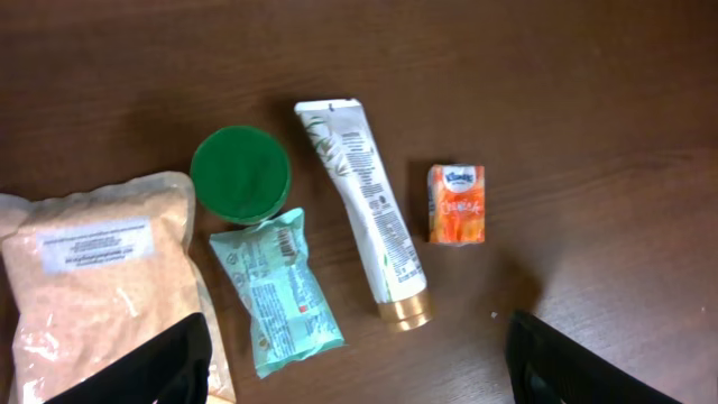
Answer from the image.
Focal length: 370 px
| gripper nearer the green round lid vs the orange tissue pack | the green round lid |
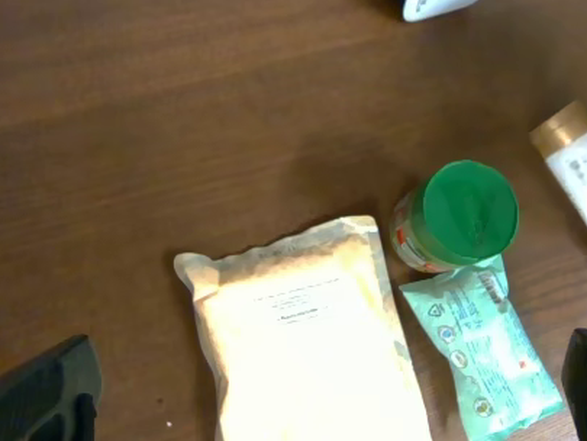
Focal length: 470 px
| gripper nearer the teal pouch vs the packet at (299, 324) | the packet |
